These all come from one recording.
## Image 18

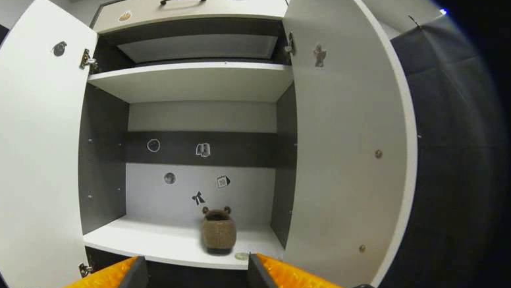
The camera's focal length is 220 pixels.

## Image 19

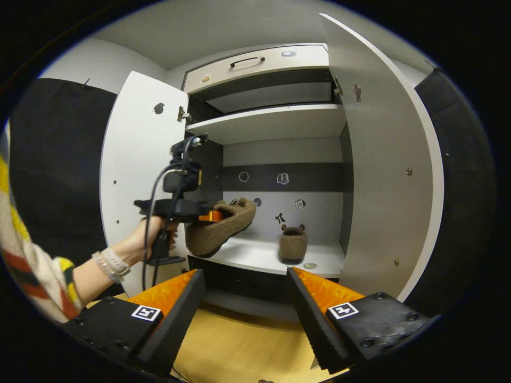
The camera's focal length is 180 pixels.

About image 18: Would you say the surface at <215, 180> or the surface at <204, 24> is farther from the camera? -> It's the surface at <215, 180>.
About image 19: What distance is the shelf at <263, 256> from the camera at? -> The shelf at <263, 256> sits about 47.9 cm away.
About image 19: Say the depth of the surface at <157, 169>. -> The surface at <157, 169> sits about 39.4 cm away.
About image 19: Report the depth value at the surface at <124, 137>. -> I'd say 28.7 cm.
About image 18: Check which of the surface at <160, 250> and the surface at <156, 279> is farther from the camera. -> the surface at <156, 279>
